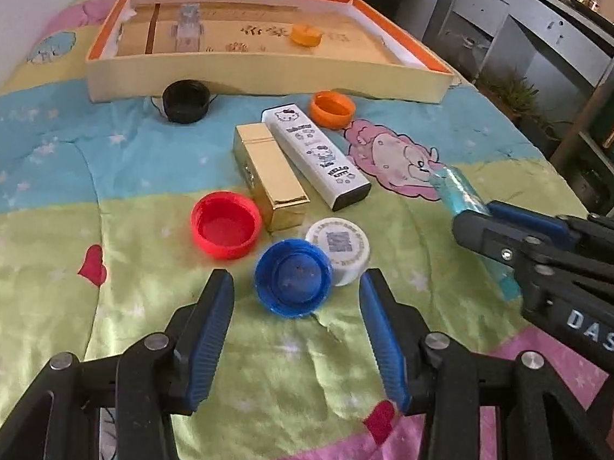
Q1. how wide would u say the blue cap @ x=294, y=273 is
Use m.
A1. That'd be about 0.030m.

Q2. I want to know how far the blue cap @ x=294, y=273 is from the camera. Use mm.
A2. I'd say 129mm.

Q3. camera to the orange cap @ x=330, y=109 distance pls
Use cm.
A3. It's 23.0cm away.

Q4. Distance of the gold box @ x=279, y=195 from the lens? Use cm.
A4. I'd estimate 14.9cm.

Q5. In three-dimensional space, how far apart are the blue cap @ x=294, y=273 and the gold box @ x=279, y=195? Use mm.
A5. About 37mm, straight-line.

